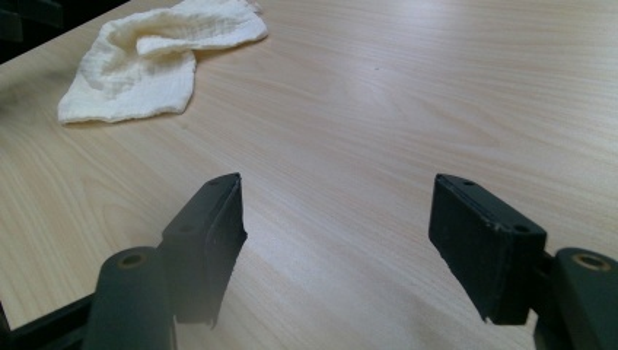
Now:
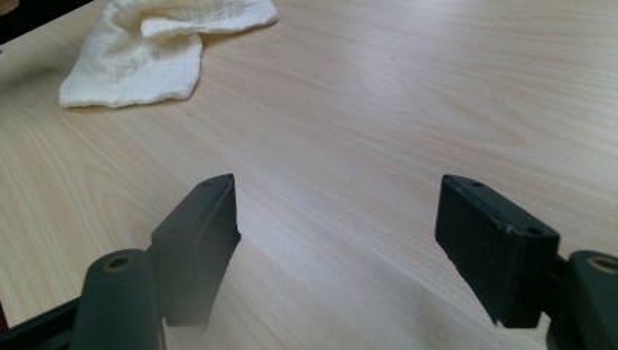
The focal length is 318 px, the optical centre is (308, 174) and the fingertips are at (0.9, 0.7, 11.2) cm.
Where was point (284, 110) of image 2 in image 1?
[275, 120]
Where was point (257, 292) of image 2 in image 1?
[252, 290]
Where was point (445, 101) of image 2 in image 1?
[425, 107]
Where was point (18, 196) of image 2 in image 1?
[18, 209]
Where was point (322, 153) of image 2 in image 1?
[311, 159]
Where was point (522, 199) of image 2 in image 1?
[508, 198]
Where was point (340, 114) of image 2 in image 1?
[327, 122]
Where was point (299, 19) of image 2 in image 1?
[288, 34]
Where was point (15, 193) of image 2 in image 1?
[15, 207]
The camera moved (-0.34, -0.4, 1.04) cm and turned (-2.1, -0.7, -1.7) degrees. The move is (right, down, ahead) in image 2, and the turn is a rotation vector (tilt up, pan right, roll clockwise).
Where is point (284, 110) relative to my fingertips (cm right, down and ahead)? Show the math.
In image 1: (275, 120)
Lens distortion: small
Corrected for the turn = (275, 120) rotated by (2.1, 0.7, 1.7) degrees = (281, 107)
Shift in x = 281 - 284 = -3 px, too small to triangulate
Depth by eye ≈ 22.7 cm
Right of the camera = (x - centre x) × depth / focal length = (284 - 308) × 22.7 / 318 = -1.7 cm
Down from the camera = (y - centre y) × depth / focal length = (110 - 174) × 22.7 / 318 = -4.6 cm
From the fingertips = (right, down, depth) - fingertips = (-1.7, -4.6, 22.7) - (0.9, 0.7, 11.2) = (-2.6, -5.3, 11.5) cm
Between the fingers? no
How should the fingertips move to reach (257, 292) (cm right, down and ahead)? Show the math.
In image 1: (252, 290)
Lens distortion: small
Corrected for the turn = (252, 290) rotated by (2.1, 0.7, 1.7) degrees = (253, 275)
Shift in y = 275 - 292 = -17 px
Pixels from centre = 275 - 174 = 101 px
Depth = (focal length × move down - pixels from centre × move ahead) / shift = (318 × (-0.4) - 101 × 1.04) / (-17) = (-127.2 - 105.04) / (-17) = -232.24 / (-17) = 13.7 cm
Right of the camera = (x - centre x) × depth / focal length = (257 - 308) × 13.7 / 318 = -2.2 cm
Down from the camera = (y - centre y) × depth / focal length = (292 - 174) × 13.7 / 318 = 5.1 cm
From the fingertips = (right, down, depth) - fingertips = (-2.2, 5.1, 13.7) - (0.9, 0.7, 11.2) = (-3.1, 4.4, 2.5) cm
Between the fingers? no
